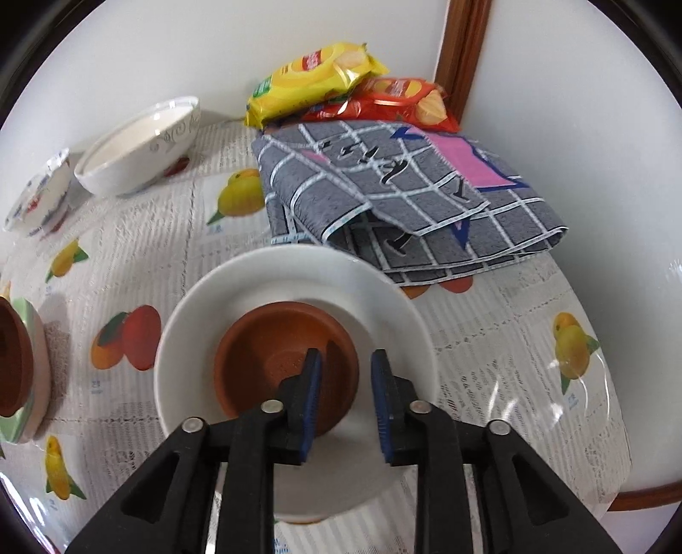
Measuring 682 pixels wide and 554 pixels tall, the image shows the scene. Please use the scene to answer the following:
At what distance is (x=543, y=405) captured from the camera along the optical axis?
145mm

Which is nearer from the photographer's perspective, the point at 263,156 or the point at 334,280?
the point at 334,280

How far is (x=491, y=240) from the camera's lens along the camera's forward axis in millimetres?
192

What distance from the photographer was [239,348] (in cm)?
12.1

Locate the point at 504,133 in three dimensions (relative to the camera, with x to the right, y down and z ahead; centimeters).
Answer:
(27.4, -27.3, 33.3)

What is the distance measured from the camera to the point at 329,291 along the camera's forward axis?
13.2cm

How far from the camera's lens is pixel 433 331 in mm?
172

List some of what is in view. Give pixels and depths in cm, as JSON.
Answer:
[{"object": "folded grey checked towel", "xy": [405, 191], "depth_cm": 20.2}, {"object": "small brown bowl", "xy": [273, 358], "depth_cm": 12.7}]

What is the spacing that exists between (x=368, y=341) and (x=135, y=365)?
0.167m

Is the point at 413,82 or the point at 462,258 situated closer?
the point at 462,258

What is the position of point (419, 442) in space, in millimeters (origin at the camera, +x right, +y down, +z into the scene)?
(21, 44, 64)

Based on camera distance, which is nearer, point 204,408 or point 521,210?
point 204,408

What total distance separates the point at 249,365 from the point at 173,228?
0.171 meters

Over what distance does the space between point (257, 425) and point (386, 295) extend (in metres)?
0.079

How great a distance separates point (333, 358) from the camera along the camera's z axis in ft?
0.408

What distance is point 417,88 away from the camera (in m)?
0.259

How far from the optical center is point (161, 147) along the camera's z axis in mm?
198

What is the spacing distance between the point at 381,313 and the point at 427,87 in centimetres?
31.4
